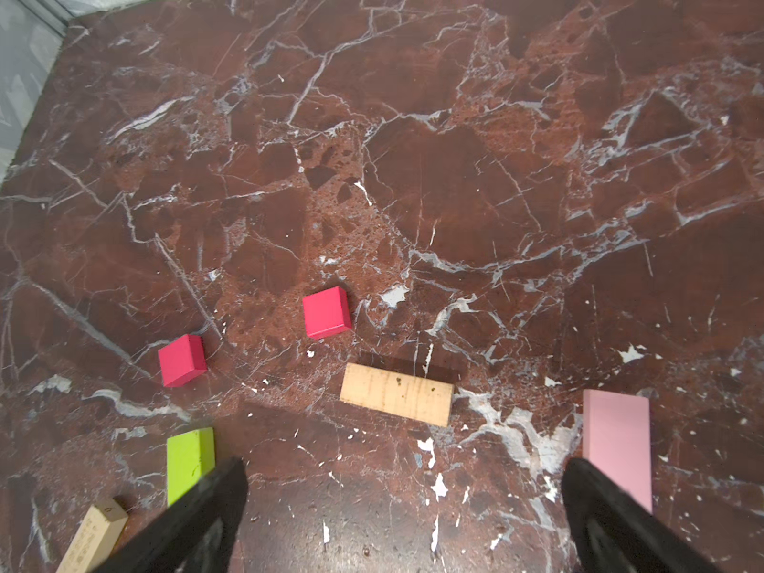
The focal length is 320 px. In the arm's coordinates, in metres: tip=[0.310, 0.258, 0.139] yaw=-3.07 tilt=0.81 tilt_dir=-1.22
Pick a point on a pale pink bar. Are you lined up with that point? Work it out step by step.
Pale pink bar: pixel (616, 442)
Spot straight below the gripper: (452, 429)
Gap right in the image ≈ 0.091 m
Gap up in the image ≈ -0.004 m
Image right, in the arm's axes = (cos(yaw), sin(yaw)) = (cos(-3.07), sin(-3.07)) = (-0.997, -0.072)
Image up, in the arm's axes = (-sin(yaw), cos(yaw)) = (0.072, -0.997)
Move = gap right × image right + gap up × image up = 0.091 × (-0.997, -0.072) + (-0.004) × (0.072, -0.997) = (-0.091, -0.003) m
Target = tip + move = (0.310, 0.258) + (-0.091, -0.003) = (0.219, 0.255) m
Distance to move = √((-0.091)² + (-0.003)²) = 0.091 m
Lined up (within 0.02 m)? 0.091 ≥ 0.02, so no
